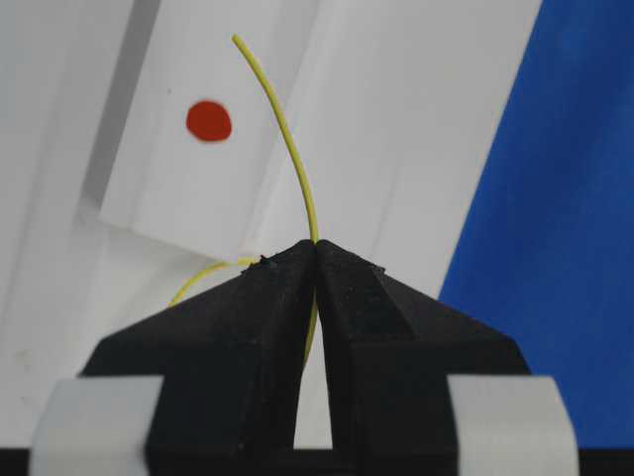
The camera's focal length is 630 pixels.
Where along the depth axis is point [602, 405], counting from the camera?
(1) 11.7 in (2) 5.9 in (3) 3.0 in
1
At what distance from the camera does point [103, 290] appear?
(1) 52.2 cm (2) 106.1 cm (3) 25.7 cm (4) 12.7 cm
3
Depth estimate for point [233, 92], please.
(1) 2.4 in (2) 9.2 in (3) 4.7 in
2
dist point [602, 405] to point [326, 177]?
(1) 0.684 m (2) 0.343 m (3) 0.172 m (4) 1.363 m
3
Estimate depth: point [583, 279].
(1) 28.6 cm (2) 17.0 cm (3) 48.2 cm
1
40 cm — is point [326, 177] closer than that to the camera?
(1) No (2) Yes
2
